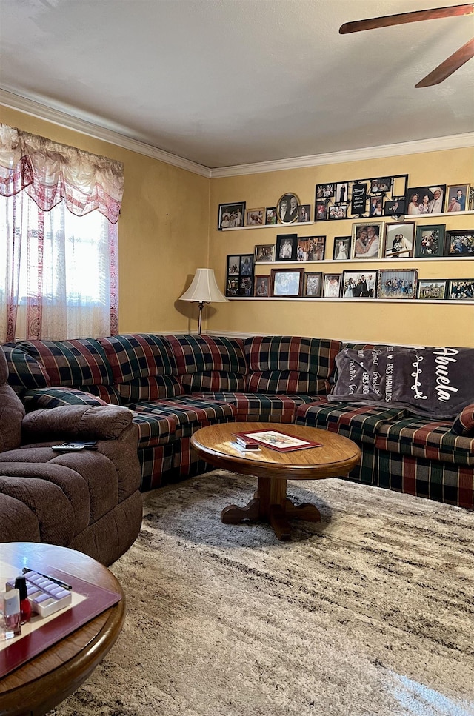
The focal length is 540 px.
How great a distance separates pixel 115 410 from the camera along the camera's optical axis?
254 centimetres

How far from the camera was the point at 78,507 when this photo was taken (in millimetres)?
2023

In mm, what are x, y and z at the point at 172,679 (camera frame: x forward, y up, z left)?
(1600, -944, 190)

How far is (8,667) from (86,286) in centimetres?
322

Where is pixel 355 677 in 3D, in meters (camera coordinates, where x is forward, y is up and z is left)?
(1.64, -0.96, -0.36)

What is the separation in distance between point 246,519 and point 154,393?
1408mm

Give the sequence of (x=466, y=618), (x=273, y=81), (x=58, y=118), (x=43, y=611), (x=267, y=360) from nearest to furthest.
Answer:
(x=43, y=611), (x=466, y=618), (x=273, y=81), (x=58, y=118), (x=267, y=360)

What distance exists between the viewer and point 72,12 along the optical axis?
2420 mm

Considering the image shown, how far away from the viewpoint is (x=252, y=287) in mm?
4988

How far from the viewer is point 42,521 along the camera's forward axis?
1.85m

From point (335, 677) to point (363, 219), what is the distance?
348 cm

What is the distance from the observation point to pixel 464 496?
307cm

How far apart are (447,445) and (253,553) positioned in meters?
1.34

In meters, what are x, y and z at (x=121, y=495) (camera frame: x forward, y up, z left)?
(2.36, -0.60, 0.50)

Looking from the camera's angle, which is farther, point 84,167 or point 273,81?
point 84,167

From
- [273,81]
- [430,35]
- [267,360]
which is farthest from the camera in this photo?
[267,360]

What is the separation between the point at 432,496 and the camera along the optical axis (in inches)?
126

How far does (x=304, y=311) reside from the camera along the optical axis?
4.71 m

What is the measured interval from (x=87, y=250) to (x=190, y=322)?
1387 mm

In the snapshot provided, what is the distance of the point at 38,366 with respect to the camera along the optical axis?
3174 millimetres

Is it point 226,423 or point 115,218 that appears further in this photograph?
point 115,218

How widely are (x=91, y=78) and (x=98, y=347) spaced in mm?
1649

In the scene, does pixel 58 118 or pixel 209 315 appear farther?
pixel 209 315
